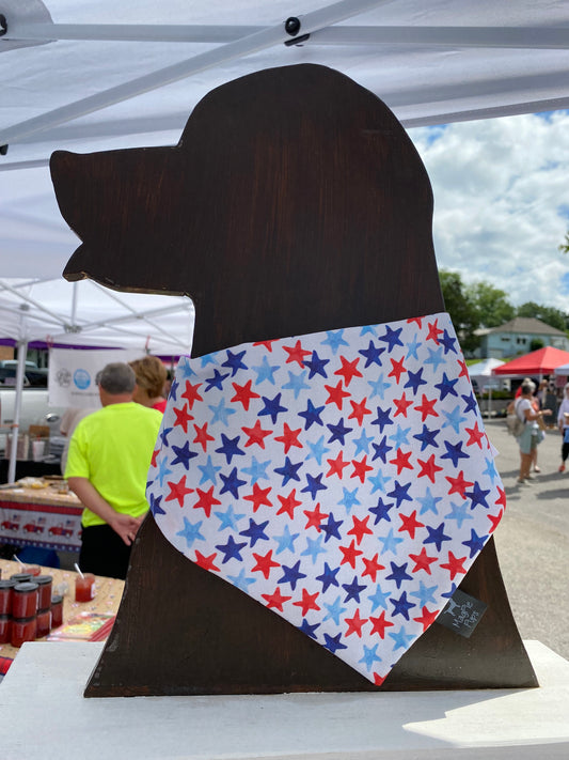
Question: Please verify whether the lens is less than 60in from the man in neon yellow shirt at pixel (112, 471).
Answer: no

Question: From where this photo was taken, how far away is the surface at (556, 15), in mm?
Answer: I'd estimate 2084mm.

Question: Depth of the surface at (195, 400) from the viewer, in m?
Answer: I'd say 1.45m.

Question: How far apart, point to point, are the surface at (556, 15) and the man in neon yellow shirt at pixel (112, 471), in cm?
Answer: 239cm or so.

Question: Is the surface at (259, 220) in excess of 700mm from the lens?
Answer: yes

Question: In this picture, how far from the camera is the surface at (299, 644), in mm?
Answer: That's 1439mm.

